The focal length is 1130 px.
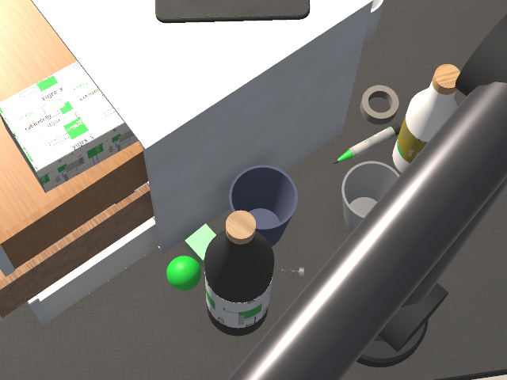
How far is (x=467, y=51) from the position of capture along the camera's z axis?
1538 mm

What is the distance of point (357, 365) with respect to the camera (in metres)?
1.377

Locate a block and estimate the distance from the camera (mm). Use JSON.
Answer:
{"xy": [200, 243], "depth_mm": 1394}

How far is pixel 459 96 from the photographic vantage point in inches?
59.55

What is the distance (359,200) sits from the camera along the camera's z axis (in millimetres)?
1451

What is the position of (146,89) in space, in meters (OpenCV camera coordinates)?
(-0.107, -0.100, 1.135)

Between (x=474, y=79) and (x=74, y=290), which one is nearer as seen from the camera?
(x=474, y=79)

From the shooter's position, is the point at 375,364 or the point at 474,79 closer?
the point at 474,79

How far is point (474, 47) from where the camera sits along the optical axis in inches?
60.63

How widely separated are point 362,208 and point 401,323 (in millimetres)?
243

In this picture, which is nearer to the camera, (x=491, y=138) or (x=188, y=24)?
(x=491, y=138)

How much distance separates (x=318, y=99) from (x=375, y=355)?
1.019 feet

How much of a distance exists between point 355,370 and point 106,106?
457 mm

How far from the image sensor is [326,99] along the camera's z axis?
134.1 centimetres

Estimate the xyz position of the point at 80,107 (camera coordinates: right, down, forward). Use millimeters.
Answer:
(-180, -86, 1176)

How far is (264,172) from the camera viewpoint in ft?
4.463

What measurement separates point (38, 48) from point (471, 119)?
55.1 cm

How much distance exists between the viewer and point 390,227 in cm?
89.5
